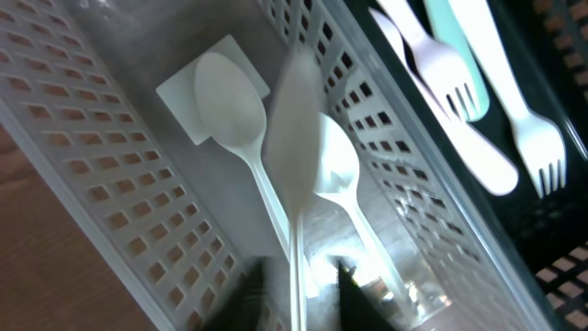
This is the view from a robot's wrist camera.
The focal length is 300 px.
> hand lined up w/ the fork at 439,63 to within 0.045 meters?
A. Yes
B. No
B. No
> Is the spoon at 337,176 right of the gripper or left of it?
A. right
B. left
A. right
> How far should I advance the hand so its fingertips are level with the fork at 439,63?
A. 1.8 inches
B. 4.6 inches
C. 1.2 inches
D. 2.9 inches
B. 4.6 inches
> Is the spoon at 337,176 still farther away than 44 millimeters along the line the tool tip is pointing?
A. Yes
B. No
A. Yes
